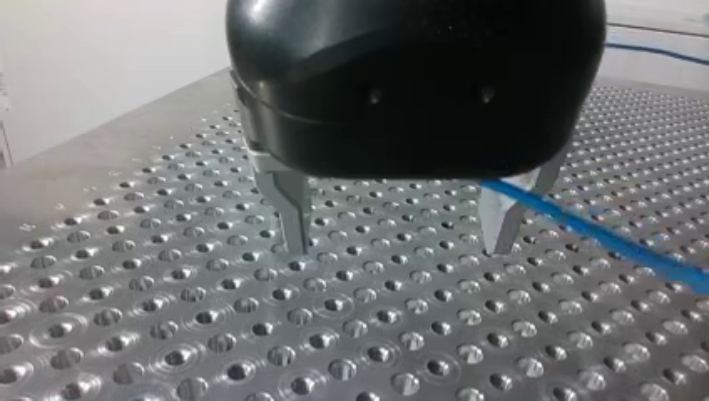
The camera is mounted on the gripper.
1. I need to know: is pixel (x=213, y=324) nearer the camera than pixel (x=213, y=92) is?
Yes.
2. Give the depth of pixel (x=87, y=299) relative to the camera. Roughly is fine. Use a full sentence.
The photo places pixel (x=87, y=299) at a depth of 18 cm.
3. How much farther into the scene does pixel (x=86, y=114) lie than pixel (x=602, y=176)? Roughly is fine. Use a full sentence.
Relative to the camera, pixel (x=86, y=114) is deeper than pixel (x=602, y=176) by 102 cm.
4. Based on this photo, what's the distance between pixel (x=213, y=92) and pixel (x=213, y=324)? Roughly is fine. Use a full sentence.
The vector from pixel (x=213, y=92) to pixel (x=213, y=324) has a length of 28 cm.
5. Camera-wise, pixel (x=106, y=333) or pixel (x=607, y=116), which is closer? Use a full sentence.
For pixel (x=106, y=333) versus pixel (x=607, y=116), closer to the camera is pixel (x=106, y=333).
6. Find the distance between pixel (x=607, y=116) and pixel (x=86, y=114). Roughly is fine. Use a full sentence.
The distance separating pixel (x=607, y=116) and pixel (x=86, y=114) is roughly 131 cm.
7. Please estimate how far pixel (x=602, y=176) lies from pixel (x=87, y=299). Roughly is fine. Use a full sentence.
From pixel (x=602, y=176) to pixel (x=87, y=299) it is 31 cm.
